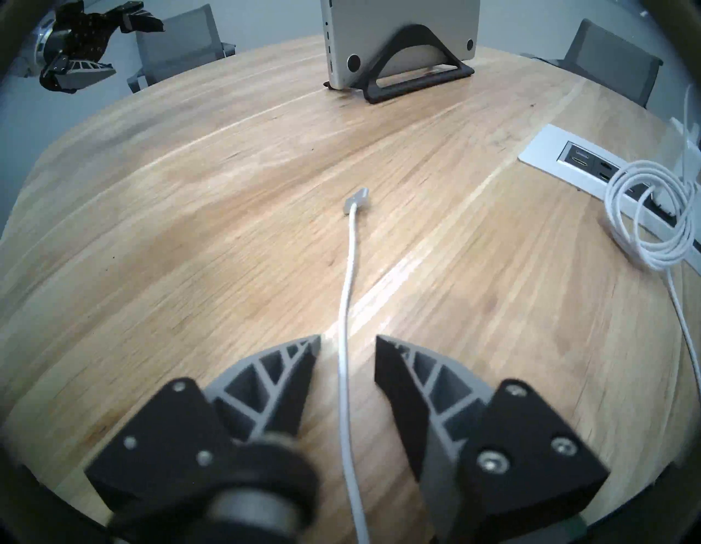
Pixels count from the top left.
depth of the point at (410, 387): 3 in
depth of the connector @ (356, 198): 7 in
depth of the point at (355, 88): 13 in
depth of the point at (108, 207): 8 in
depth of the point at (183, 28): 45 in
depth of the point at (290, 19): 61 in
